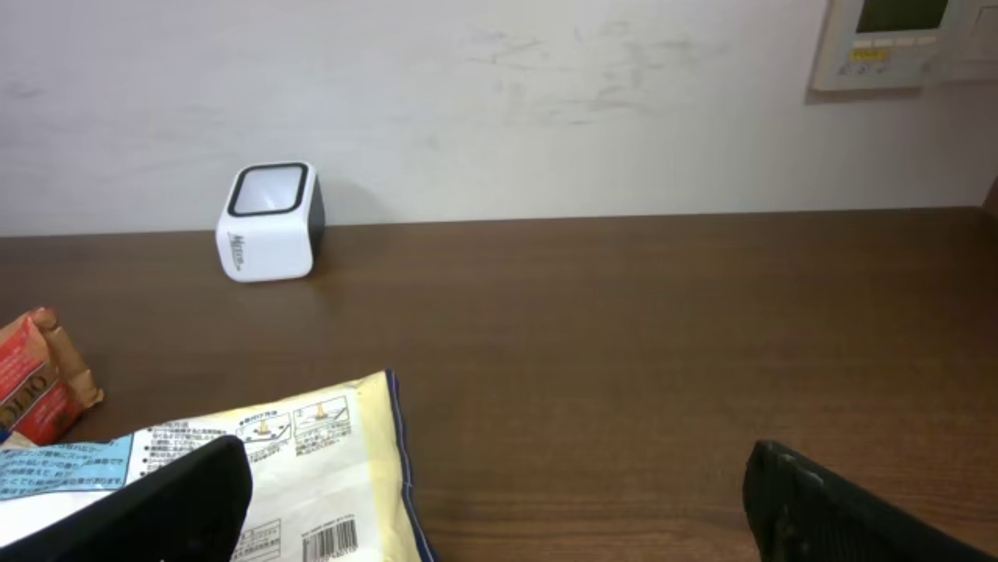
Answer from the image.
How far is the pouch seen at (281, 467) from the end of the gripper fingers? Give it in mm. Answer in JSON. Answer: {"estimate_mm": 216}
